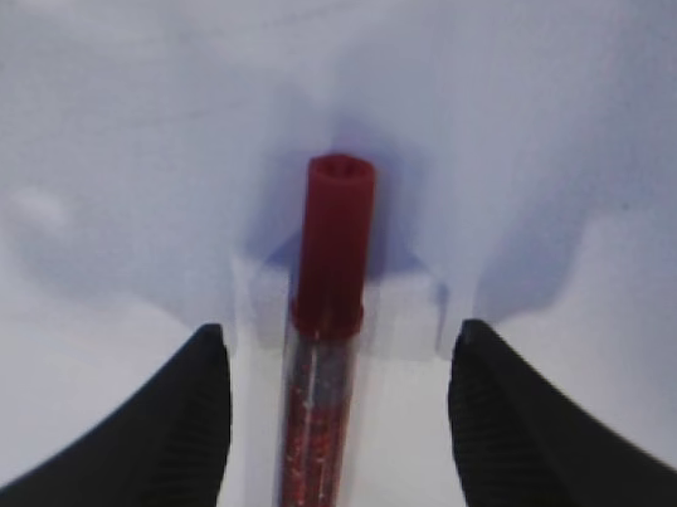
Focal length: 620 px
Estimate the distance that separates the surface at column 276, row 81 and the surface at column 371, row 461.
A) 2 cm
B) 20 cm
C) 9 cm
D) 5 cm
=> C
Estimate the camera's range to the surface at column 628, row 311.
A) 6 cm
B) 12 cm
=> B
Compare the depth of the surface at column 371, row 461 and the surface at column 238, row 121; which is closer to the camera?
A) the surface at column 371, row 461
B) the surface at column 238, row 121
=> B
What's the depth of the red glitter colored glue tube @ column 325, row 361 in this frame?
A) 22 cm
B) 73 cm
C) 12 cm
D) 40 cm
=> C
